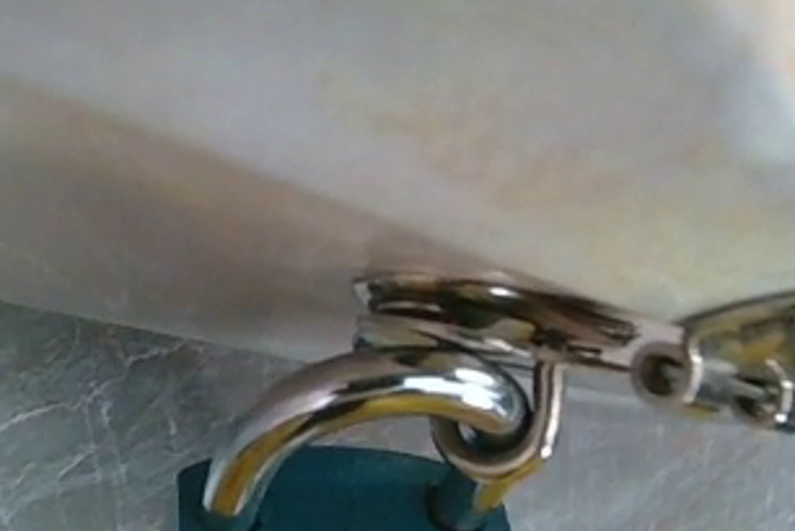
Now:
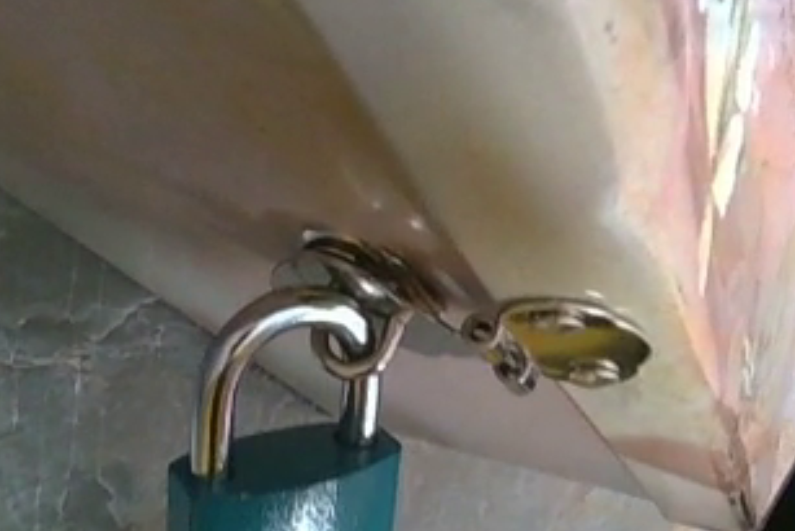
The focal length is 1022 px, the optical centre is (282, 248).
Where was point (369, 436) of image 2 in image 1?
moved
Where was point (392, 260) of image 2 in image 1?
moved
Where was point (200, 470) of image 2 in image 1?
moved
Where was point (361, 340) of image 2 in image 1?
moved
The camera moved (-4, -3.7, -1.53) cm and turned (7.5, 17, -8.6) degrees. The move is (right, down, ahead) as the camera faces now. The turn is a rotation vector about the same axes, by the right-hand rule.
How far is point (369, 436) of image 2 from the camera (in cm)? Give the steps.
Same point in image 1: it moved, so can't triangulate
Estimated depth ~ 11.3 cm
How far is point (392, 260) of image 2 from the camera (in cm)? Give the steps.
Same point in image 1: it moved, so can't triangulate
Estimated depth ~ 9.9 cm
